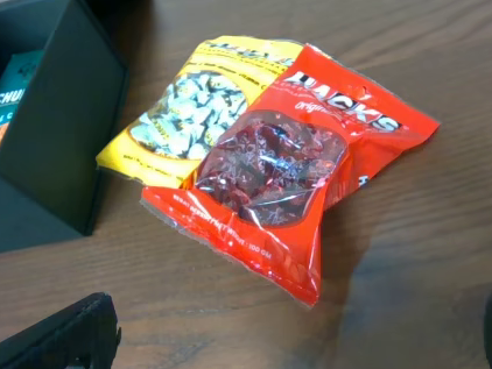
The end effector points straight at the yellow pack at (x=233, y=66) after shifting 4.7 cm left and 3.2 cm up.
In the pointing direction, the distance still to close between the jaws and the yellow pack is 22.4 cm.
